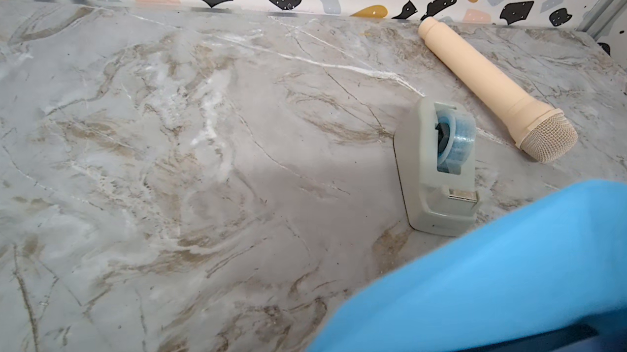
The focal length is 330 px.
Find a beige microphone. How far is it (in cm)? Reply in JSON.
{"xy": [538, 124], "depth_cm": 33.9}
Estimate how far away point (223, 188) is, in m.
0.281
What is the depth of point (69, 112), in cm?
29.7
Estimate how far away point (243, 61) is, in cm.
37.4
